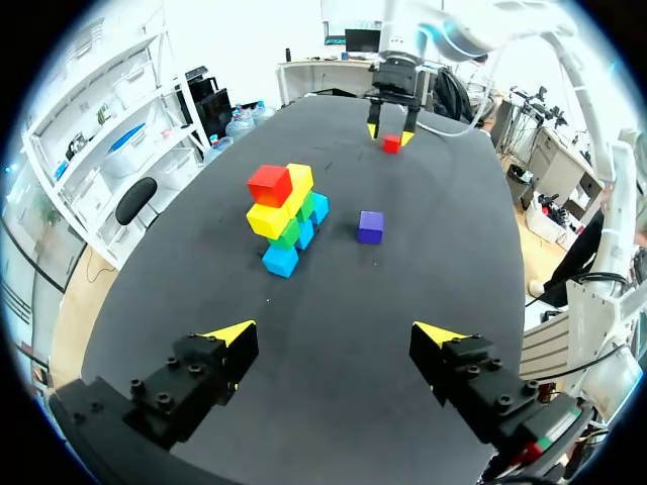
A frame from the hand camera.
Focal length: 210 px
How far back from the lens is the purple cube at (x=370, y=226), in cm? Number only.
25.9

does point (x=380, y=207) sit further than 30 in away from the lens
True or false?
False.

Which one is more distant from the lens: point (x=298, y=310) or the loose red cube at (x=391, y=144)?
loose red cube at (x=391, y=144)

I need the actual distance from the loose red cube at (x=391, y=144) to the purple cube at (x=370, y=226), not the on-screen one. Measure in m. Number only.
0.240

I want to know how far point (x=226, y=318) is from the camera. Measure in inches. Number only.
9.0

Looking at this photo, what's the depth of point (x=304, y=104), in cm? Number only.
61.7

